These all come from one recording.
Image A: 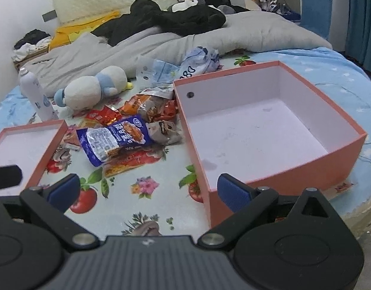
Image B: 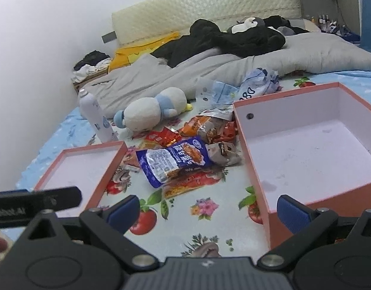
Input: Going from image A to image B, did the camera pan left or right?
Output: left
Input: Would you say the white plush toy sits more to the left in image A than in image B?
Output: yes
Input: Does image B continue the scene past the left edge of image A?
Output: yes
